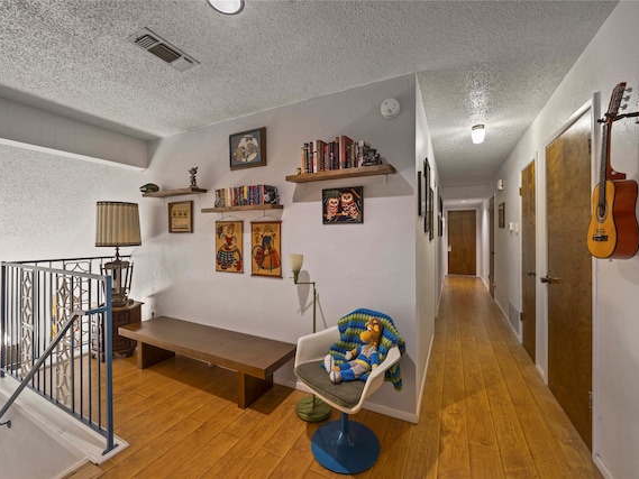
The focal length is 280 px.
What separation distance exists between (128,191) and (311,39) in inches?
128

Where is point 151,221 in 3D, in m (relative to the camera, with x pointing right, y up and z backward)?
(-2.13, 0.23, -3.51)

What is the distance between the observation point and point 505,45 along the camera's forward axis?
173 centimetres

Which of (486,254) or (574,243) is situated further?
(486,254)

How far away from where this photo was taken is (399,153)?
205cm

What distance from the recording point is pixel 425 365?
2607mm

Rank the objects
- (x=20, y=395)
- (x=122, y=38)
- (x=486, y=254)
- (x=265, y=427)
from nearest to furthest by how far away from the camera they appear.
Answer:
(x=122, y=38), (x=265, y=427), (x=20, y=395), (x=486, y=254)

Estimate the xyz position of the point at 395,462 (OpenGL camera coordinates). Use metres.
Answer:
(0.46, -1.33, -1.65)

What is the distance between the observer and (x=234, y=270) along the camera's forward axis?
284 centimetres

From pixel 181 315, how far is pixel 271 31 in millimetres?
2963

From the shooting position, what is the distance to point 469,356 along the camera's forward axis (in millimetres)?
3090

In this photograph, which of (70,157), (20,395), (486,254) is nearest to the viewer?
(20,395)

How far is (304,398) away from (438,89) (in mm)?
2731

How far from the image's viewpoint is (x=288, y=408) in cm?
219

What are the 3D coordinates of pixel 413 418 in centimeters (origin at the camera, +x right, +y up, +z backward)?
(68, -129, -200)

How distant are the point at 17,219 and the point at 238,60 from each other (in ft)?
10.3

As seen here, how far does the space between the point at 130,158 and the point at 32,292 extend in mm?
1735

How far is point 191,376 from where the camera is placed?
2719mm

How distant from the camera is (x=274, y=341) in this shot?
8.37ft

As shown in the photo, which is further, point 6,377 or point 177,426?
point 6,377

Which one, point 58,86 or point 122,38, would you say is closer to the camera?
point 122,38

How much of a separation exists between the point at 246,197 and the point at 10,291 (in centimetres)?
258

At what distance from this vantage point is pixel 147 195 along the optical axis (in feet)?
10.5
